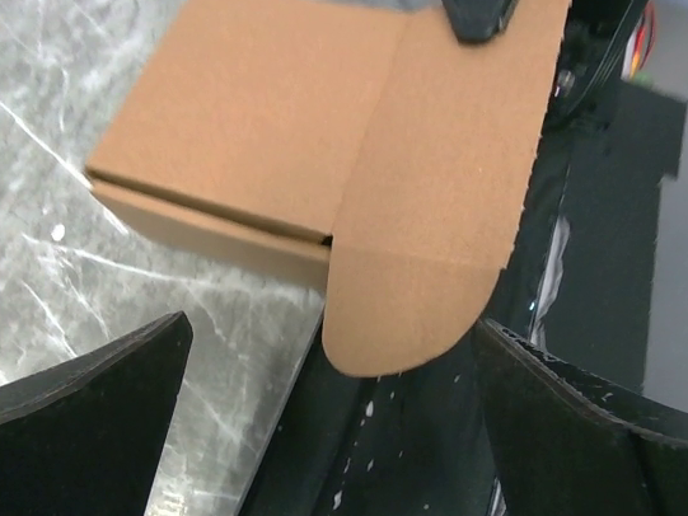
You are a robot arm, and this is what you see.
Prompt: What is the depth value of the surface at [271, 300]?
Response: 23.4 cm

Prompt: What is the depth value of the surface at [1, 6]?
Response: 30.8 cm

Prompt: What is the depth value of the surface at [571, 336]?
Response: 23.1 cm

